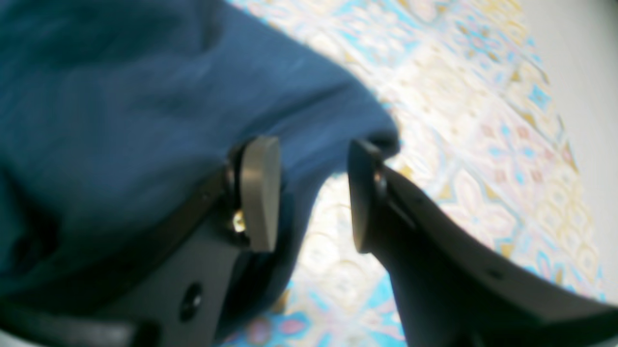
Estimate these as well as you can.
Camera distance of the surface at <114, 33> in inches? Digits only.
7.0

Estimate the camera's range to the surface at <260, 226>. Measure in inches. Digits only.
3.7

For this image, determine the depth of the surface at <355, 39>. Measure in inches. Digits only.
9.8

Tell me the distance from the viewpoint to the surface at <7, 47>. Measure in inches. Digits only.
6.3

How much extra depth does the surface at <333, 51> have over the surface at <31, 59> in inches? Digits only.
3.0

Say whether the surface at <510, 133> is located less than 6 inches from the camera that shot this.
no

